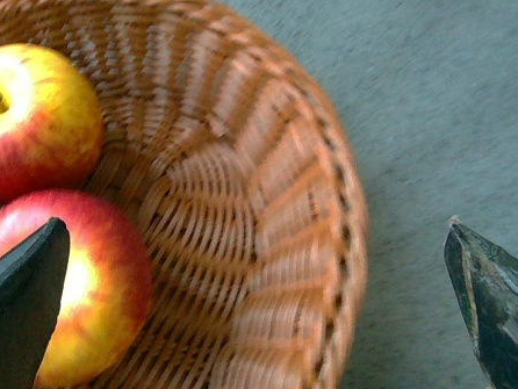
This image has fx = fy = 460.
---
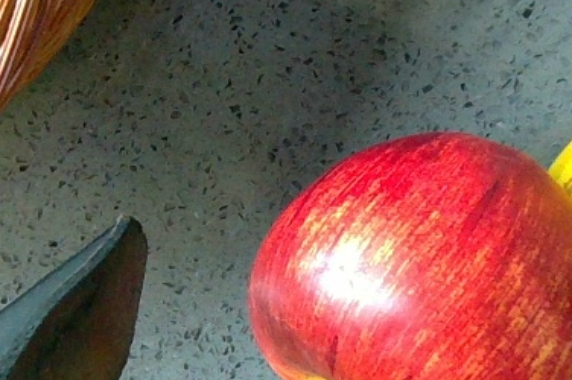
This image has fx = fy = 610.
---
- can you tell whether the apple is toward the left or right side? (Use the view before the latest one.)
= left
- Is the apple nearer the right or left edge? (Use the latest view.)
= right
